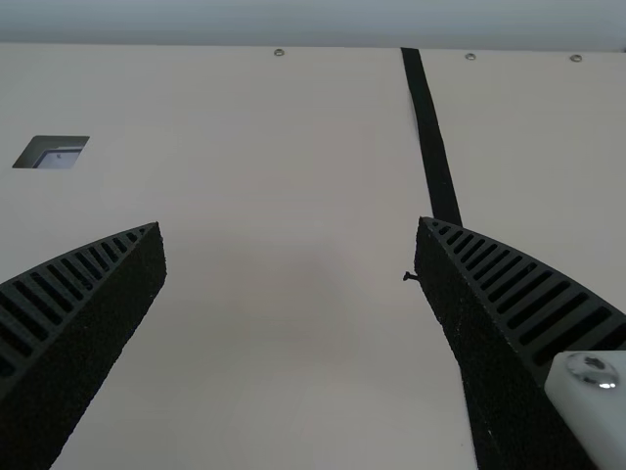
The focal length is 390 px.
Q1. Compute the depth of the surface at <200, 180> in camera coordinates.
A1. It's roughly 369 mm from the lens.

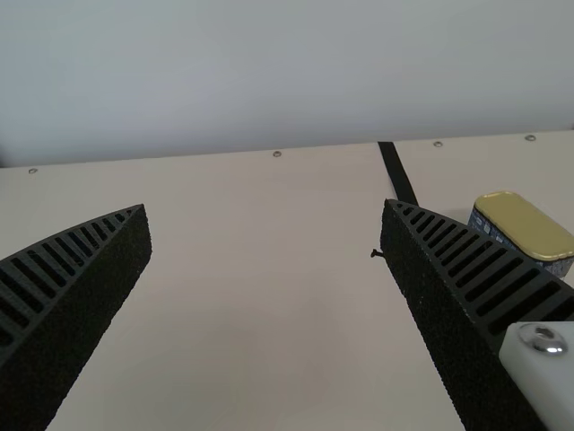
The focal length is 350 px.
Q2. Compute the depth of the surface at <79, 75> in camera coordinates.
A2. It's roughly 589 mm from the lens.

